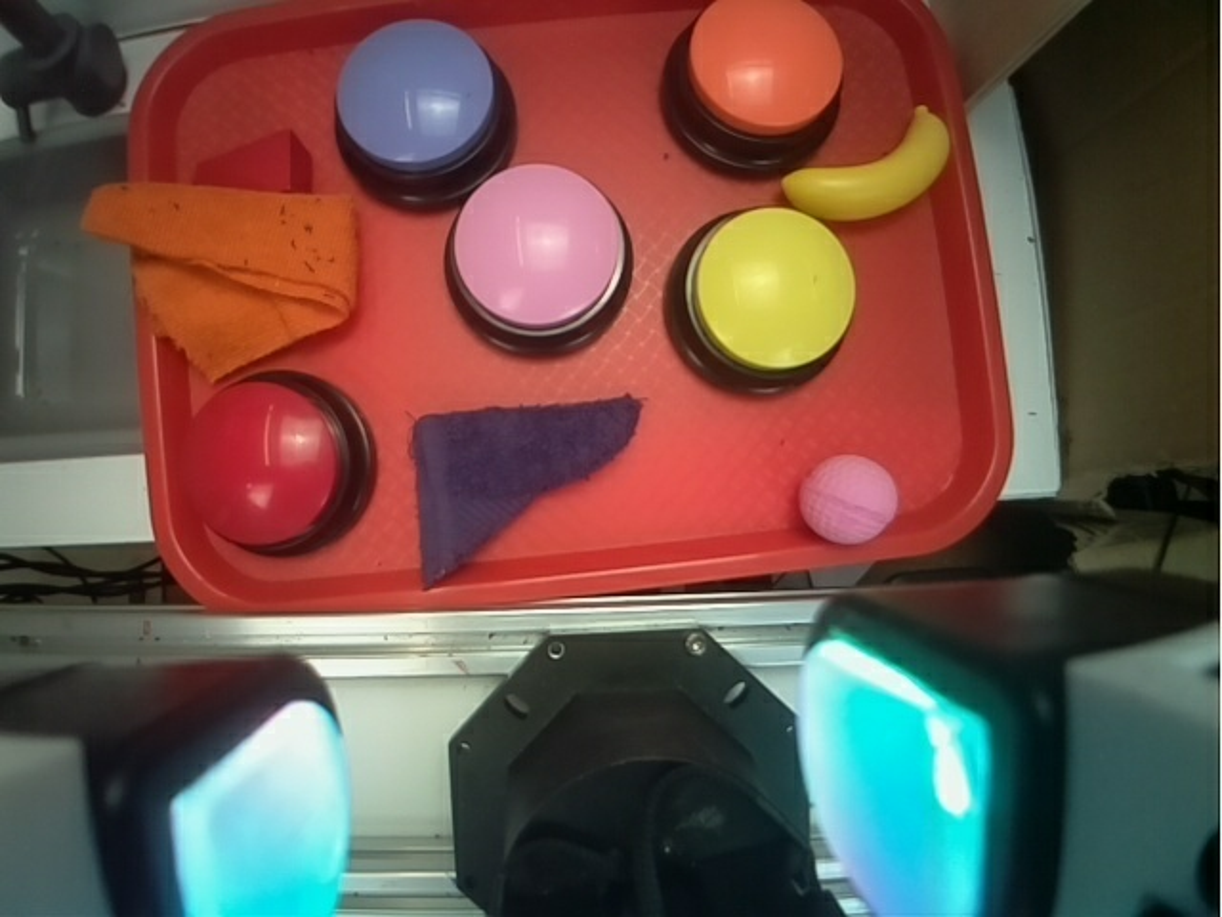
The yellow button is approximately 2.8 inches in width.
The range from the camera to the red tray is 12.0 inches.
